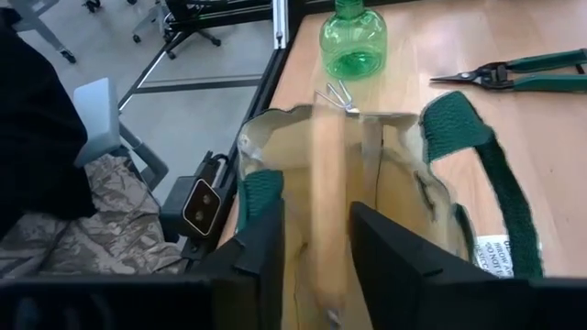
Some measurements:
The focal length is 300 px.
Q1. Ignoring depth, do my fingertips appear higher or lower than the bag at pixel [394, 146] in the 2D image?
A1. lower

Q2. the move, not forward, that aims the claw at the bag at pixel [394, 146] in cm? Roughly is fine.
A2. 4 centimeters to the right; 1 centimeter up

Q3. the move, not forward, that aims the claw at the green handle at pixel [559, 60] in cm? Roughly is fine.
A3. 28 centimeters to the right; 5 centimeters up

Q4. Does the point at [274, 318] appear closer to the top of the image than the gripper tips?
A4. no

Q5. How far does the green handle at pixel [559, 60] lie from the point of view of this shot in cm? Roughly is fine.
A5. 32 centimeters

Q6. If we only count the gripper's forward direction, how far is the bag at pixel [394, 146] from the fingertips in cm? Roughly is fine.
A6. 4 centimeters

